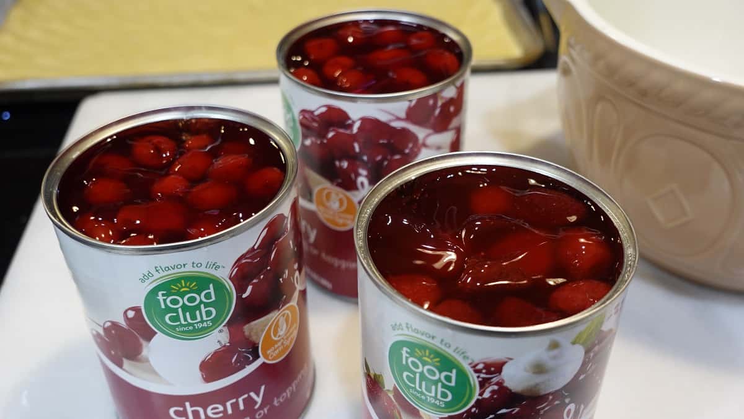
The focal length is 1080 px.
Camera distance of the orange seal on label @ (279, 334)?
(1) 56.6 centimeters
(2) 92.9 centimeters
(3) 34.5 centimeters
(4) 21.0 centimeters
3

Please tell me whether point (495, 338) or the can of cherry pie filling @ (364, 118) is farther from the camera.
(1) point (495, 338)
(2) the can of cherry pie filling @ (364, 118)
2

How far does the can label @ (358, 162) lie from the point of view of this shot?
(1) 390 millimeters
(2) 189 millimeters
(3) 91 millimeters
1

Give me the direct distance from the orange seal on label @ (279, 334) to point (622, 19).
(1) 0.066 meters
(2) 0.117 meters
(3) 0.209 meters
3

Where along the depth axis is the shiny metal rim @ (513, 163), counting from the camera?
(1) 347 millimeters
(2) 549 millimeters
1

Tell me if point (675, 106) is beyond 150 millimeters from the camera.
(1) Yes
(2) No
1

